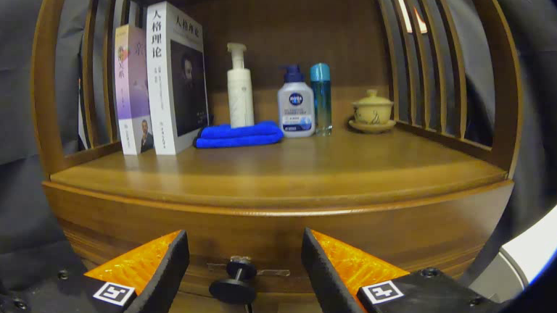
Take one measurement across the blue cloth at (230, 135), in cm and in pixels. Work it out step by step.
True size ≈ 13.0 cm
Opposite edges: (197, 138), (281, 131)
Size in pixels = √((281 - 197)² + (138 - 131)²) = 84 px
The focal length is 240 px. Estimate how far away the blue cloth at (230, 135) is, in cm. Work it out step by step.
Depth = focal length × true size / size in pixels = 240 × 13.0 / 84 = 37.1 cm
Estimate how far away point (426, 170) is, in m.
0.185
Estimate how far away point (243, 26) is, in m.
0.481
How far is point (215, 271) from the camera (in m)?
0.186
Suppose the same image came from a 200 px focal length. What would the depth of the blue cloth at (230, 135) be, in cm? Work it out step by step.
Depth = focal length × true size / size in pixels = 200 × 13.0 / 84 = 31.0 cm
